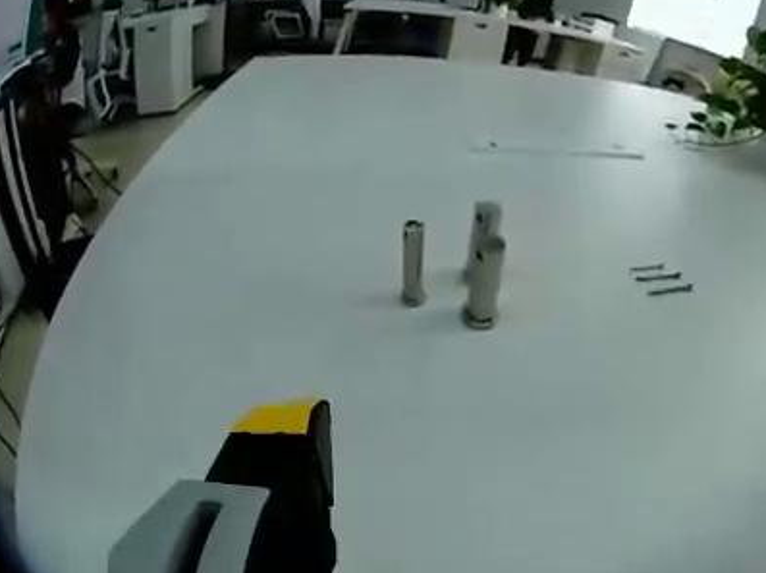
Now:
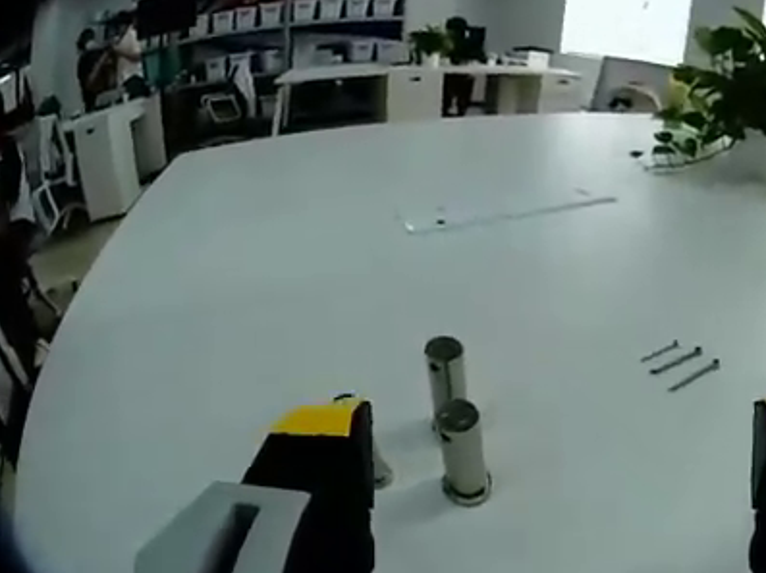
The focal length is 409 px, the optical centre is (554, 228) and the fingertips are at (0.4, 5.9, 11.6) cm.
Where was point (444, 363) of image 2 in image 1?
[487, 216]
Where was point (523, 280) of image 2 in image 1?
[551, 199]
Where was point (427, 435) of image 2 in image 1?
[458, 278]
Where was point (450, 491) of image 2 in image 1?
[467, 315]
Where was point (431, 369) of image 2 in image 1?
[476, 220]
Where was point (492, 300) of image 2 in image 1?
[524, 206]
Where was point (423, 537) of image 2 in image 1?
[437, 350]
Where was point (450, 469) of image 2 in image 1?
[470, 300]
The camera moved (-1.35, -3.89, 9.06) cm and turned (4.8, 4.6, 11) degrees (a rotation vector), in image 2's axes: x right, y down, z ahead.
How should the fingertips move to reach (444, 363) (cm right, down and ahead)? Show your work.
In image 1: (487, 216)
Lens distortion: too large to triangulate
Estimated depth ≈ 18.3 cm
Right of the camera ≈ -5.3 cm
Down from the camera ≈ 6.5 cm
Offset = (right, down, depth) - fingertips = (-5.3, 6.5, 18.3) - (0.4, 5.9, 11.6) = (-5.7, 0.6, 6.7) cm
Between the fingers? no
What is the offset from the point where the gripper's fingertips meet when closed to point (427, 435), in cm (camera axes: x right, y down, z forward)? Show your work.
In image 1: (458, 278)
Lens distortion: too large to triangulate
Estimated depth ≈ 20.8 cm
Right of the camera ≈ -7.4 cm
Down from the camera ≈ 12.0 cm
Offset = (right, down, depth) - fingertips = (-7.4, 12.0, 20.8) - (0.4, 5.9, 11.6) = (-7.8, 6.1, 9.2) cm
Between the fingers? no
